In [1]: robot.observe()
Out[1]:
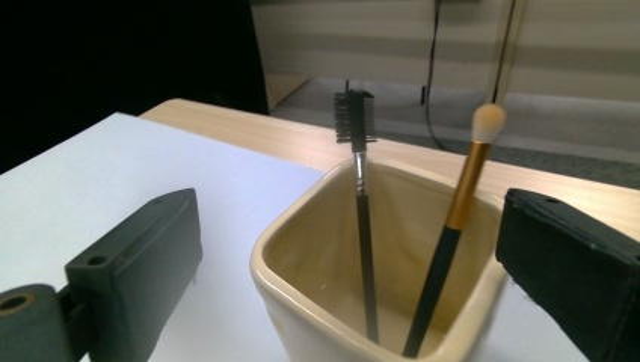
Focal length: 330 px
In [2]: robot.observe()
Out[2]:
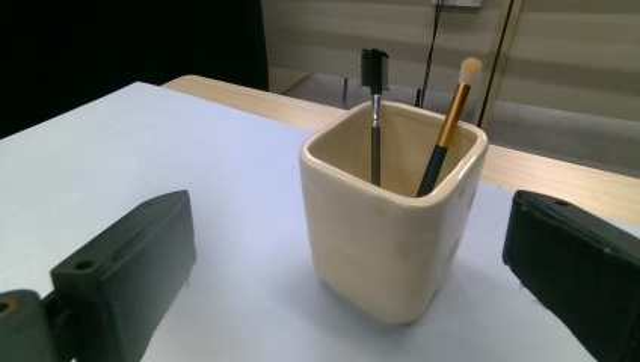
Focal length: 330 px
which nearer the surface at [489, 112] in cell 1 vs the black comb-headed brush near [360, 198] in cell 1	The surface at [489, 112] in cell 1.
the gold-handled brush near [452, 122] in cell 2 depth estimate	18.3 centimetres.
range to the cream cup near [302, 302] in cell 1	10.6 centimetres.
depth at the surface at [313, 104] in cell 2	50.8 centimetres.
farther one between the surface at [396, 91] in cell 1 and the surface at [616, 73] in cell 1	The surface at [396, 91] in cell 1.
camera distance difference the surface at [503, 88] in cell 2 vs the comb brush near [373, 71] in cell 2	108.8 centimetres.
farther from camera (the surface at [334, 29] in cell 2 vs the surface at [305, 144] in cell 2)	The surface at [334, 29] in cell 2.
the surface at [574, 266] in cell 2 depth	6.6 centimetres.
